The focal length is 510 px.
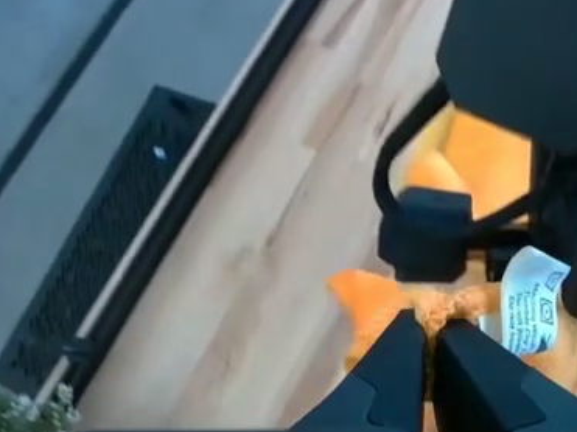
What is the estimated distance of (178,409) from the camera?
49.6cm

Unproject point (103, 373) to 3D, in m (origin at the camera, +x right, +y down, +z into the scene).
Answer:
(-0.184, 0.160, 0.539)

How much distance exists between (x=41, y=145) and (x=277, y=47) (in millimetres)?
1599

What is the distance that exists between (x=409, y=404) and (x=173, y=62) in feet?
6.301

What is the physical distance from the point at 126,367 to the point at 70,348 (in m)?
0.055

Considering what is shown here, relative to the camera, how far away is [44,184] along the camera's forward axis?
188.0 cm

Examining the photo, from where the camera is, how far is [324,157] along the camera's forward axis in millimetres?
533

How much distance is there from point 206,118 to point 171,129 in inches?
2.59

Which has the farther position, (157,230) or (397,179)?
(157,230)

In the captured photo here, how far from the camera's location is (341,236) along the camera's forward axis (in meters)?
0.495

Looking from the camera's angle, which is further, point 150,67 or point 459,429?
point 150,67

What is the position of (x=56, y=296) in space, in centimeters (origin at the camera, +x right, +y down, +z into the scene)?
(-39.6, 14.1, 94.9)

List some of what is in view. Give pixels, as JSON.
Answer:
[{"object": "white label", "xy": [534, 299]}]

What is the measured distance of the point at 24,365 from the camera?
3.031 ft

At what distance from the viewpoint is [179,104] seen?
3.245 ft

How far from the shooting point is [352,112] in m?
0.540

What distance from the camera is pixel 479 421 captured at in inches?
2.50

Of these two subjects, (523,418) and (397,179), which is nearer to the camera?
(523,418)
